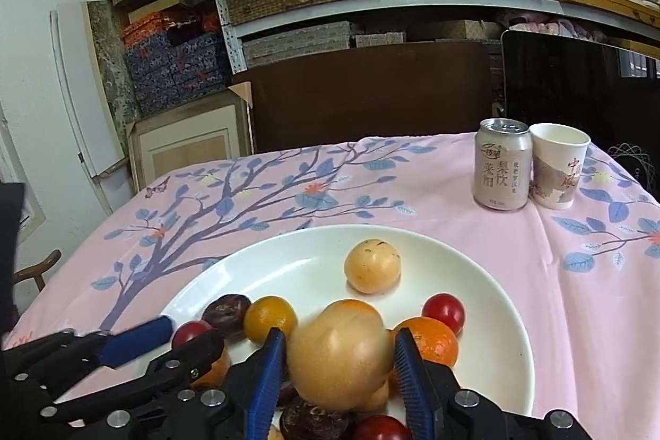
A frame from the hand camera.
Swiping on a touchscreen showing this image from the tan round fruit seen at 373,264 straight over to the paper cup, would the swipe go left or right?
right
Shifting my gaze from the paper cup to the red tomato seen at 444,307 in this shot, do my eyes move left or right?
left
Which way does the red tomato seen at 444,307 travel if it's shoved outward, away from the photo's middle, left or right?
right
